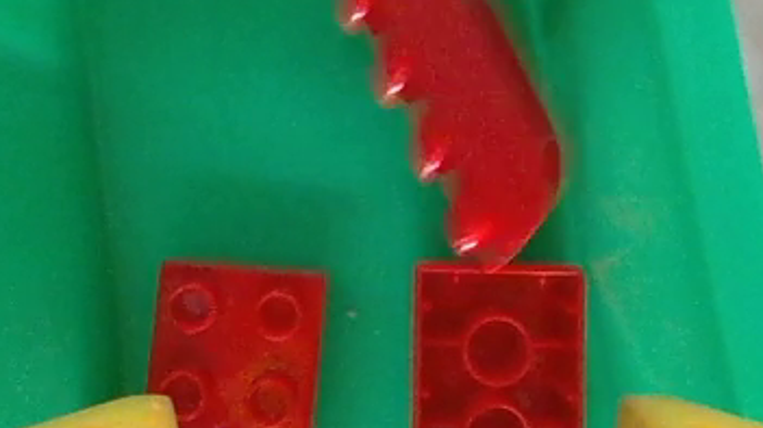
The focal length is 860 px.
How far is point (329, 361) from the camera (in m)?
0.179
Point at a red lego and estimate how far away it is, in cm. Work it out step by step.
Pixel: (501, 337)
Opposite edges: (413, 395), (582, 398)
Apparent span = √((582 - 413)² + (398 - 395)²) = 169 px
True span ≈ 3.1 cm
Distance from the camera = focal length × true span / apparent span = 860 × 3.1 / 169 = 15.8 cm
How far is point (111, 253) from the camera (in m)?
0.181
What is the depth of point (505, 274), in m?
0.159
